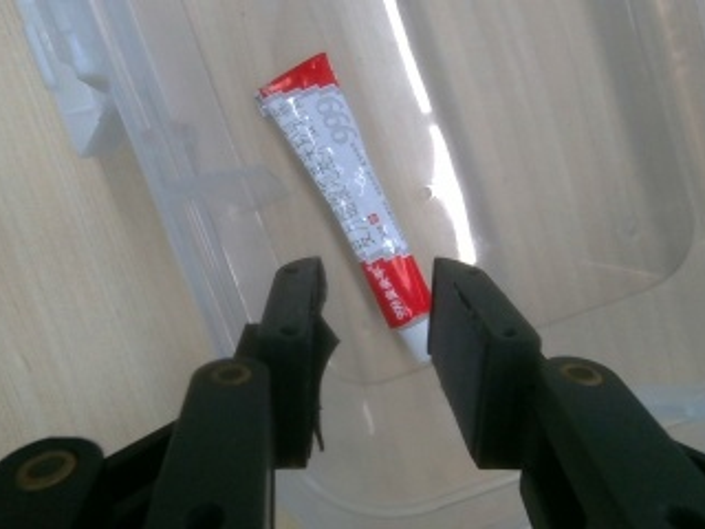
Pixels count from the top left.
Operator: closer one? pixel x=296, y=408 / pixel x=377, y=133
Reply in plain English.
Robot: Pixel x=296, y=408, I think.
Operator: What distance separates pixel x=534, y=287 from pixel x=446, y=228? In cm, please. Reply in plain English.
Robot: That's roughly 4.8 centimetres.
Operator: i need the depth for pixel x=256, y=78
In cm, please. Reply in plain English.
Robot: Around 19.9 centimetres.
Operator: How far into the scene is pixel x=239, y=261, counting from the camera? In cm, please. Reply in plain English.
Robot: It's 20.7 centimetres away.
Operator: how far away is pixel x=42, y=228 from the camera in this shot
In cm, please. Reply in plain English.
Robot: The camera is 20.1 centimetres from pixel x=42, y=228.
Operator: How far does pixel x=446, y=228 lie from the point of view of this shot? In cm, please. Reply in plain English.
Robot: Around 21.1 centimetres.
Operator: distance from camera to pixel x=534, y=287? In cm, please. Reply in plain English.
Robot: About 21.6 centimetres.
